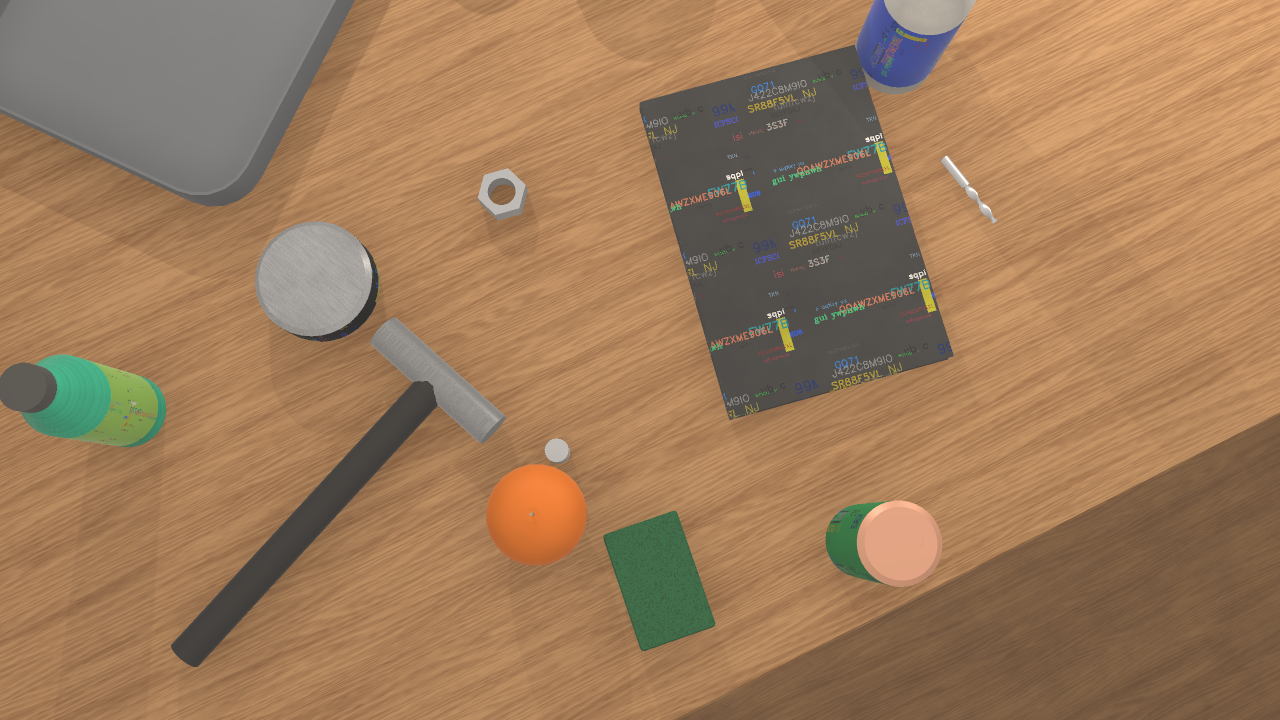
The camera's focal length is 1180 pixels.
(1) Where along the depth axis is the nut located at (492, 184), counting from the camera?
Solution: Roughly 886 mm.
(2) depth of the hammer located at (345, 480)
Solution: Roughly 841 mm from the viewpoint.
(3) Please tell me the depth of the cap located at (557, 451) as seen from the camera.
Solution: The depth is 847 mm.
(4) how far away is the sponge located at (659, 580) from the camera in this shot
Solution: The sponge located at (659, 580) sits about 830 mm away.
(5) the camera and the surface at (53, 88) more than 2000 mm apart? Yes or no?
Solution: no
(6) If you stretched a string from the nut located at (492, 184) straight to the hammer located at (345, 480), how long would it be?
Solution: Around 243 mm, point to point.
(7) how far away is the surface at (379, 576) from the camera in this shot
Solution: Maybe 857 mm.
